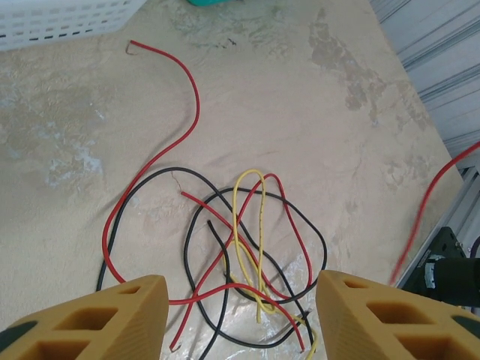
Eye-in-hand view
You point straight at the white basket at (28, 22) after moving 14 centimetres left and 8 centimetres up.
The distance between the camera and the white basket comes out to 19 centimetres.
